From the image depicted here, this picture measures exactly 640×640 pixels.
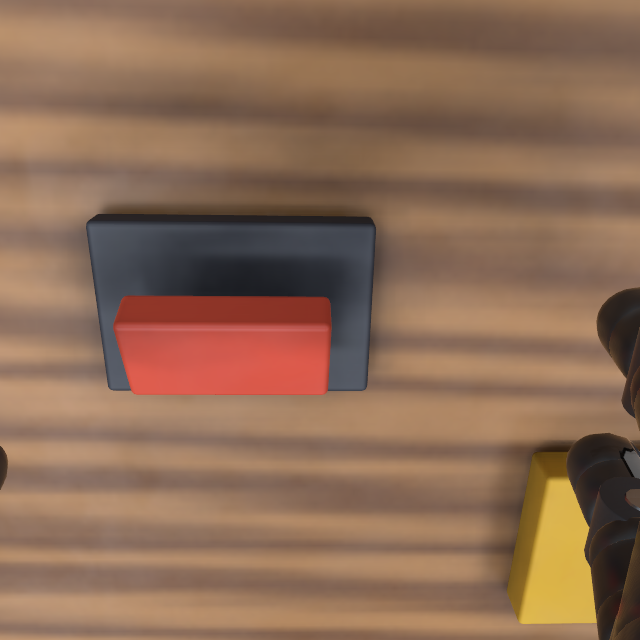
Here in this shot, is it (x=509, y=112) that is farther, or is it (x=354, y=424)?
(x=354, y=424)

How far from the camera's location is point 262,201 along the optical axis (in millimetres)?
194

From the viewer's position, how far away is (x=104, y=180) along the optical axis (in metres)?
0.190

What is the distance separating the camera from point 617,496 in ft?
0.394

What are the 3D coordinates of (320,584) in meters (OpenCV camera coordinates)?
(0.000, 0.115, 0.260)

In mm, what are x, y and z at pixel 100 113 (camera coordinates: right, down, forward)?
(-67, -63, 182)

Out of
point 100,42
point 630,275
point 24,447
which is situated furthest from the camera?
point 24,447

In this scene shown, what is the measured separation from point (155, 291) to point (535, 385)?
0.463ft

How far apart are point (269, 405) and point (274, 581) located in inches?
3.47

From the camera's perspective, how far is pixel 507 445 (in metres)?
0.234

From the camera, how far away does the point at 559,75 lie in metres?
0.181

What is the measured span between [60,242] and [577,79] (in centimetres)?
17.1

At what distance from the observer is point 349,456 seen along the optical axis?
23.4 centimetres

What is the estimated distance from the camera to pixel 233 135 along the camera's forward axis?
0.608 ft

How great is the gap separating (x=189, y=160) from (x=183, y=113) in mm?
14

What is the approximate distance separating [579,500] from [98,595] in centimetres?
21.4

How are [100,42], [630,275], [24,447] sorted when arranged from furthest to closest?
[24,447], [630,275], [100,42]

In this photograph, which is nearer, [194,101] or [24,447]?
[194,101]

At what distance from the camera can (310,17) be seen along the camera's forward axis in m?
0.173

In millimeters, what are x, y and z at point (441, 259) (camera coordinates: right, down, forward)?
(41, -21, 203)

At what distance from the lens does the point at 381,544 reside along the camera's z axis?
25.2cm

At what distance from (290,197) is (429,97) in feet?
0.172

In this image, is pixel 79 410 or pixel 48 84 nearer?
pixel 48 84
